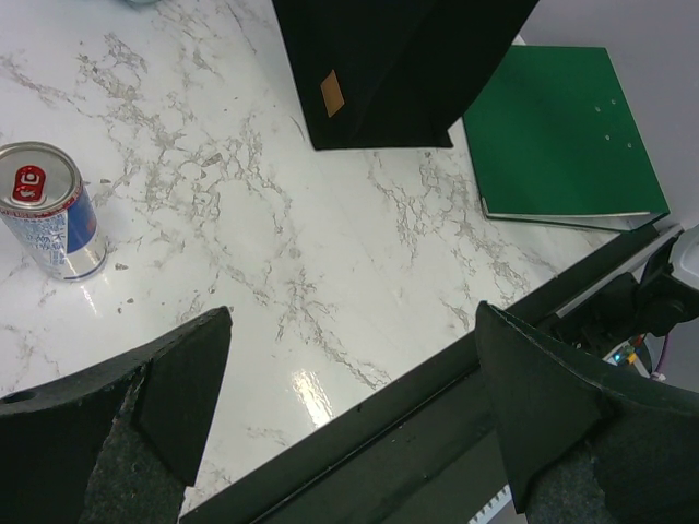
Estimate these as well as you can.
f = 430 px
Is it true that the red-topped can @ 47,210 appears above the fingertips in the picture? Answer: Yes.
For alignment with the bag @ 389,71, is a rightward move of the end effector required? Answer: yes
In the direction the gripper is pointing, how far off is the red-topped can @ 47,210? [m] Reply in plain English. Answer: The forward distance from the fingertips along the gripper's pointing direction to the red-topped can @ 47,210 is 0.112 meters.
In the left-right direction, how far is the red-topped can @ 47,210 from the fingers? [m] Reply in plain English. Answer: Seen from the wrist camera, the red-topped can @ 47,210 is offset from the fingertips by 0.189 meters left.
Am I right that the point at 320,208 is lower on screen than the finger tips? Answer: No.
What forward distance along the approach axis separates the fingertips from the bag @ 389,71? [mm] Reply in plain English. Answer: The approach-axis offset between the TCP and the bag @ 389,71 is 317 millimeters.
